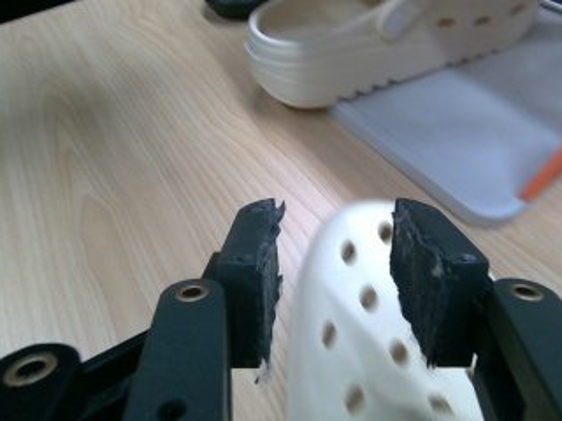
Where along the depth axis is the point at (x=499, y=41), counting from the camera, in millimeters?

311

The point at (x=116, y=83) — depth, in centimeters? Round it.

36

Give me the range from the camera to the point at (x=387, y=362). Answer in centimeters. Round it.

12

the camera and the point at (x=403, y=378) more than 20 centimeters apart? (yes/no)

no

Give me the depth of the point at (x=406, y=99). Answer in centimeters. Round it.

29

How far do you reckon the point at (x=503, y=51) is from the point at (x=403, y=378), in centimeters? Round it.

32

